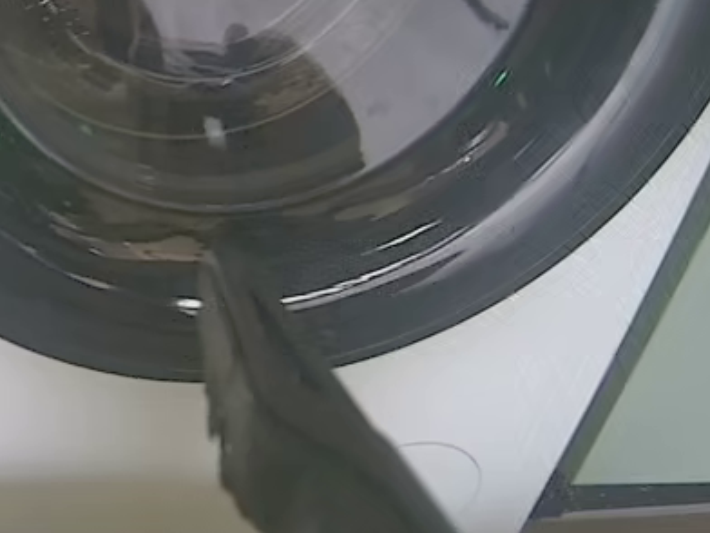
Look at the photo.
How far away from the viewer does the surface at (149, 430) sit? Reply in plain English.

From the viewpoint of this photo, the surface at (149, 430) is 0.598 m away.

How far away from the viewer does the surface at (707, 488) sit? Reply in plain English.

From the viewpoint of this photo, the surface at (707, 488) is 0.854 m away.

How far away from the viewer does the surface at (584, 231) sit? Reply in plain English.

From the viewpoint of this photo, the surface at (584, 231) is 0.542 m away.

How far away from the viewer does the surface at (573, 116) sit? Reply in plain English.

From the viewpoint of this photo, the surface at (573, 116) is 0.512 m away.

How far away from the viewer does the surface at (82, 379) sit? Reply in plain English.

From the viewpoint of this photo, the surface at (82, 379) is 0.553 m away.

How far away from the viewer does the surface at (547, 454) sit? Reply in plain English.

From the viewpoint of this photo, the surface at (547, 454) is 0.736 m away.

